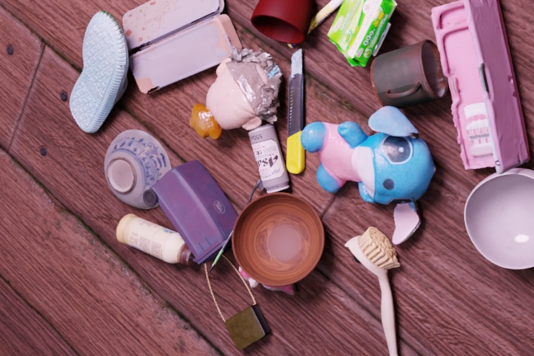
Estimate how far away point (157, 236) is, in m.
1.338
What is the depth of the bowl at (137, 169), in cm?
137.1
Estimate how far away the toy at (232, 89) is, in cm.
120.2
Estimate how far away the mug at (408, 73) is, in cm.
104.1
